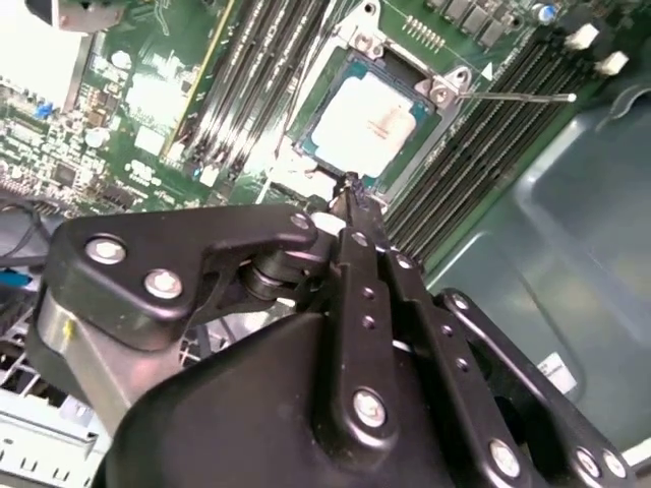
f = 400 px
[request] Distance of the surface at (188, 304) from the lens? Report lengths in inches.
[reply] 2.8
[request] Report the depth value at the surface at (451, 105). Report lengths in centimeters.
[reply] 20.8
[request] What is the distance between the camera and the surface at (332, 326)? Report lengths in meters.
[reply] 0.084
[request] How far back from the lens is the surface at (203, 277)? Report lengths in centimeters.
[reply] 9.9
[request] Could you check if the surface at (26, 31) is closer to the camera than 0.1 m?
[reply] No.
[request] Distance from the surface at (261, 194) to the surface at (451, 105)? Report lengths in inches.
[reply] 4.5
